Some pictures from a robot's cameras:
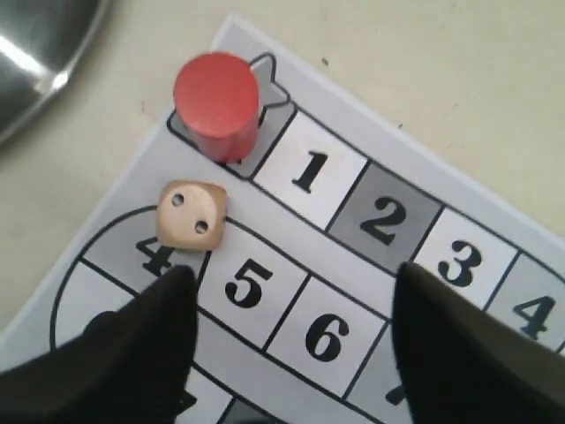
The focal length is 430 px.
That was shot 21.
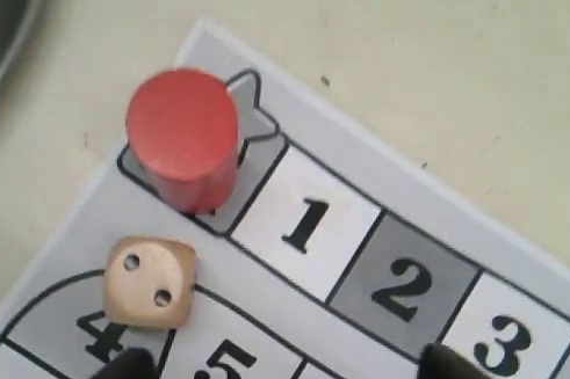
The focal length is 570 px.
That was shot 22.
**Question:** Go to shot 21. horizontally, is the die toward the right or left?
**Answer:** Left.

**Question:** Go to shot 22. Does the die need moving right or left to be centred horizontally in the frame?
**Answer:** Right.

